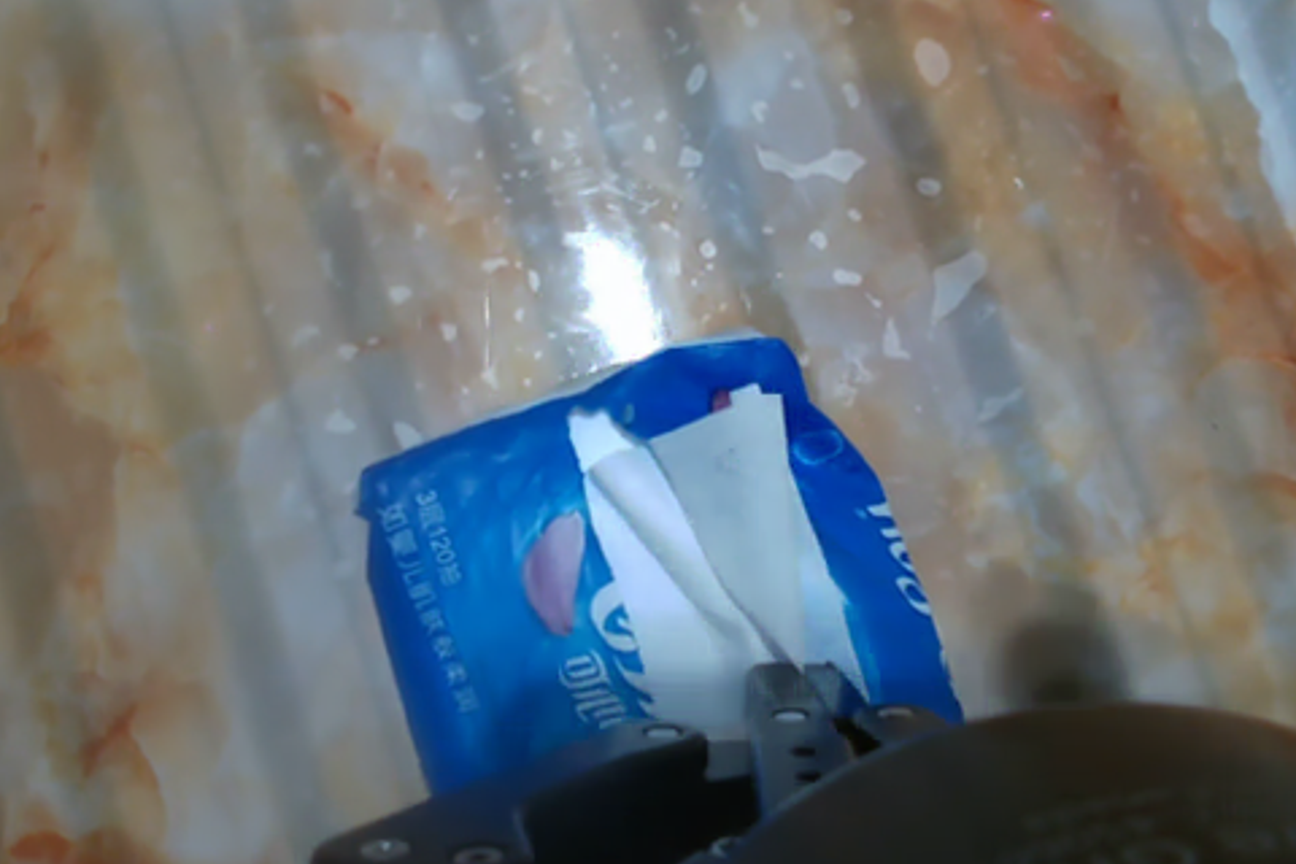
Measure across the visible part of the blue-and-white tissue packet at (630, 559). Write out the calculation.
True size: about 10.7 cm
Opposite edges: (374, 596), (893, 522)
Size in the image = sqrt((893 - 374)^2 + (596 - 522)^2) = 524 px
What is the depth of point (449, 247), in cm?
28.7
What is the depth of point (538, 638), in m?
0.222
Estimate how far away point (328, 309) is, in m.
0.285
